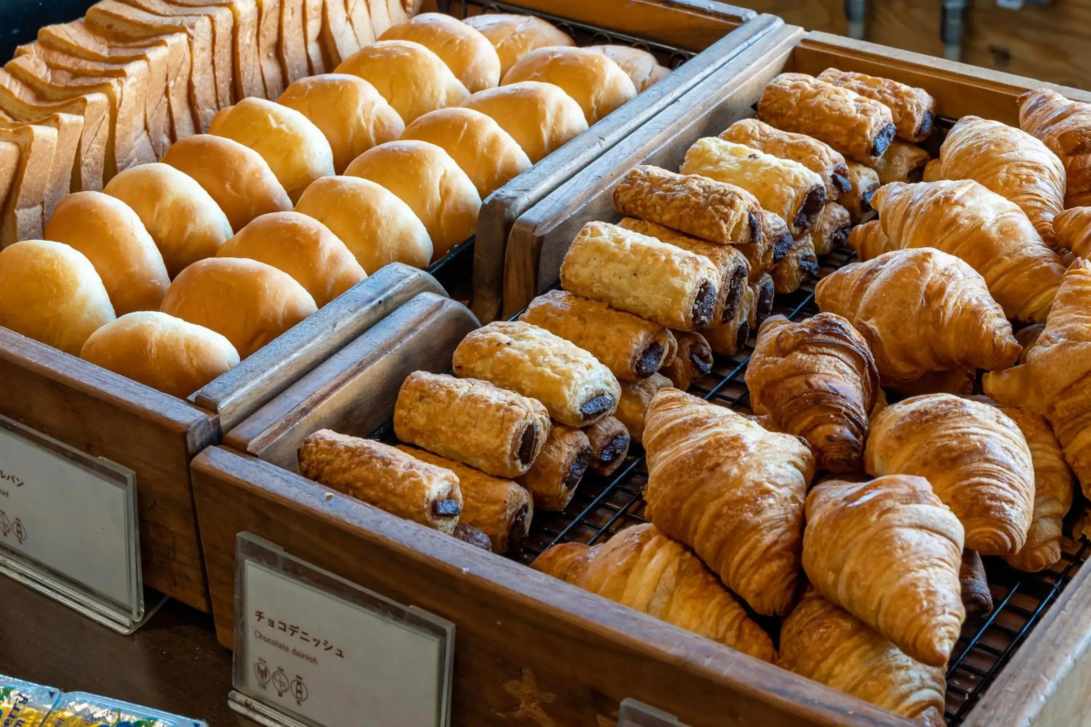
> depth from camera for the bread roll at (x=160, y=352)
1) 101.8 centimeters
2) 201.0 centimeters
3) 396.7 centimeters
1)
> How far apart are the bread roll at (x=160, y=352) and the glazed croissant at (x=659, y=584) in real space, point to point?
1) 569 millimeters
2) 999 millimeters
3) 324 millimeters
3)
